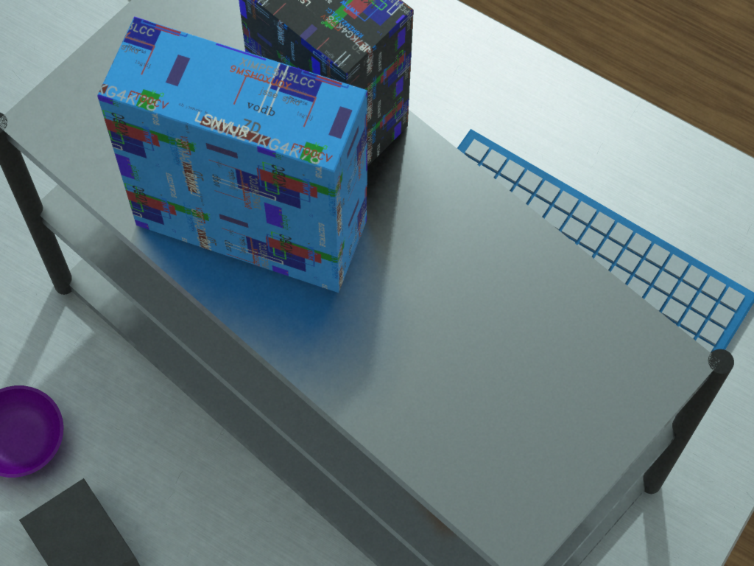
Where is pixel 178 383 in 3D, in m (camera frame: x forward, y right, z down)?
(1.504, -0.172, 0.087)

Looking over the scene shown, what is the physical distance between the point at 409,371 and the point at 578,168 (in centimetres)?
47.1

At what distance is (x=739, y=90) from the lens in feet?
7.715

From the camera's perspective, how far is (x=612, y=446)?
3.847 feet

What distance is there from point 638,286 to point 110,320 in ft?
1.531

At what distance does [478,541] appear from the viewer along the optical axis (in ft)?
3.765

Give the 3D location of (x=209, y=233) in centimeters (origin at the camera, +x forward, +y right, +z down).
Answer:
(119.5, -11.5, -3.4)

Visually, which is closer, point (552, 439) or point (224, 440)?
point (552, 439)

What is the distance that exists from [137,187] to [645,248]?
1.835ft

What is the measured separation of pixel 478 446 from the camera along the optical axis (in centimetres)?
117.2

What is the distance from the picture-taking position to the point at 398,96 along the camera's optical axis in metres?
1.201

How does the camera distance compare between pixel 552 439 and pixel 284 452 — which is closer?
pixel 552 439

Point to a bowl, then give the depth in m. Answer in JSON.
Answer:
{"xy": [27, 430], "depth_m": 1.499}

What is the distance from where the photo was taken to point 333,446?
1.327m

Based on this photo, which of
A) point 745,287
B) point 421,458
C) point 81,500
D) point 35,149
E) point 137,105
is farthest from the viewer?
point 745,287

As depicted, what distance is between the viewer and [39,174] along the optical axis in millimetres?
1594

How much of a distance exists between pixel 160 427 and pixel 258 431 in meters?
0.089

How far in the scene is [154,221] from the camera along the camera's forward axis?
3.969 ft
